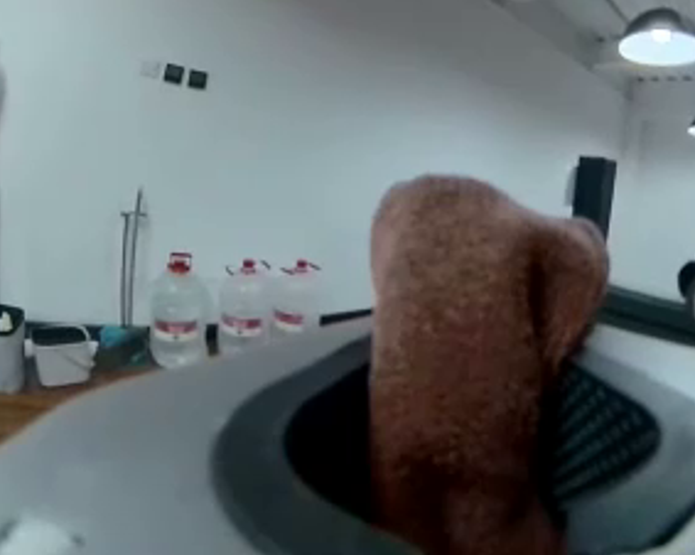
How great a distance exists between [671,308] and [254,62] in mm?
1711

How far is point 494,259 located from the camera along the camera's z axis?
0.260 feet

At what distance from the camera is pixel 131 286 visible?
1.628 metres

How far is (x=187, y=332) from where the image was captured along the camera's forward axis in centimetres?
167.1

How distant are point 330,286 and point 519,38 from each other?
6.809 ft

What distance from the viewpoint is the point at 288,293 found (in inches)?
72.76

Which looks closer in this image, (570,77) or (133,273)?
(133,273)

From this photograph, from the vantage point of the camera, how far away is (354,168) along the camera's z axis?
1868 millimetres

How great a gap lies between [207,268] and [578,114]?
116.74 inches

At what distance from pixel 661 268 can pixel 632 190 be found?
867 millimetres

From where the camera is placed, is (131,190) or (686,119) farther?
(686,119)

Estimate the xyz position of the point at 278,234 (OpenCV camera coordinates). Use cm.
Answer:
(-32.8, -19.4, 183.0)

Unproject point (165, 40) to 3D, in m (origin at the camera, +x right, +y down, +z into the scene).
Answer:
(-0.807, -0.880, 1.303)

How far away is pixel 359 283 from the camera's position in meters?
2.104

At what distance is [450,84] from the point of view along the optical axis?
6.273ft

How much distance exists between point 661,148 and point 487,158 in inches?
88.83

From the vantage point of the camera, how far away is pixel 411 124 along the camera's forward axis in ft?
6.256

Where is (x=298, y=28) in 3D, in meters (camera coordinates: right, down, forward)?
(-0.290, -1.115, 1.486)

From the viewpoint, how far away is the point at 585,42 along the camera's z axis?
228.3cm

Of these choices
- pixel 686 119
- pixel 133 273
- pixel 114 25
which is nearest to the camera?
pixel 114 25

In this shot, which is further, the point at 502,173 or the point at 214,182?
the point at 502,173

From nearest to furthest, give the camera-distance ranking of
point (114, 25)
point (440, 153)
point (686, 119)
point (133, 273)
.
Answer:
1. point (114, 25)
2. point (133, 273)
3. point (440, 153)
4. point (686, 119)

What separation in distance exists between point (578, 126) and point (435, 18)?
1.743 meters
